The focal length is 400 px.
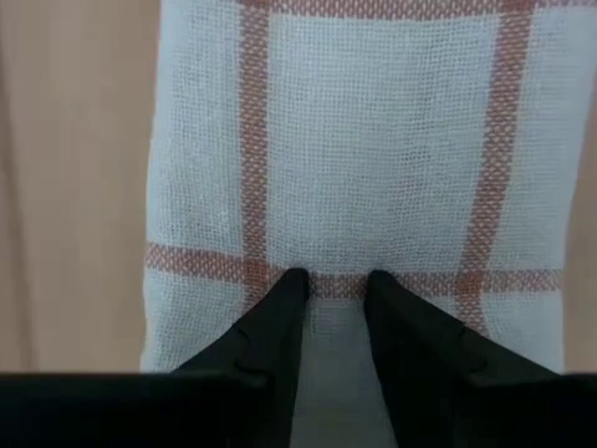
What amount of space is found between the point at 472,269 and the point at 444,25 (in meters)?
0.062

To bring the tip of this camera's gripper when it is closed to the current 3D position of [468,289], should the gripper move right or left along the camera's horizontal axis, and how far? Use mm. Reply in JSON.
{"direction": "right", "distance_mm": 34}

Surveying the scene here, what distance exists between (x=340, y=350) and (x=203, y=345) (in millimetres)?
38

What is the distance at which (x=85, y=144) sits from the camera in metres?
0.106

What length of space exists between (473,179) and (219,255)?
0.069m

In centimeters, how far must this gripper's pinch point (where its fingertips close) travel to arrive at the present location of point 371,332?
1.3

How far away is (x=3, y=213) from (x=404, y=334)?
10.9 cm

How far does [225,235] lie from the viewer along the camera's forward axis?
10.7 cm

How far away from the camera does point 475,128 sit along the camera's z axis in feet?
0.326

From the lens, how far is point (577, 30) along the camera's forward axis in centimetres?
9.5

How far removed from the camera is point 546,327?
0.106 meters

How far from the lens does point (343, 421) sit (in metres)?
0.113

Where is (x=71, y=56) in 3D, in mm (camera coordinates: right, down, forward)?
(-58, -43, 103)

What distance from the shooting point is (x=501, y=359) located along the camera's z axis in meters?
0.063

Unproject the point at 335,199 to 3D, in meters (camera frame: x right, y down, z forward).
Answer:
(0.010, -0.006, 0.105)

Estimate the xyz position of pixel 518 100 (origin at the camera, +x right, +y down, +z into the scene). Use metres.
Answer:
(0.054, -0.030, 0.098)

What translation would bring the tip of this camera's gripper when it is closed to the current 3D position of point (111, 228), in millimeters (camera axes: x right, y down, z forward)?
(-62, -19, 1)

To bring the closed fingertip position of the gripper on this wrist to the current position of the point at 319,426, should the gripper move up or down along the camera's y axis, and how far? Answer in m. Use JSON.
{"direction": "down", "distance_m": 0.037}

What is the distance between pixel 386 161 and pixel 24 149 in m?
0.096

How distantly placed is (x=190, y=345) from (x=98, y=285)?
3.1 cm

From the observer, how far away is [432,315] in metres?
0.081

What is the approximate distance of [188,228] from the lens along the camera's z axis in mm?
106
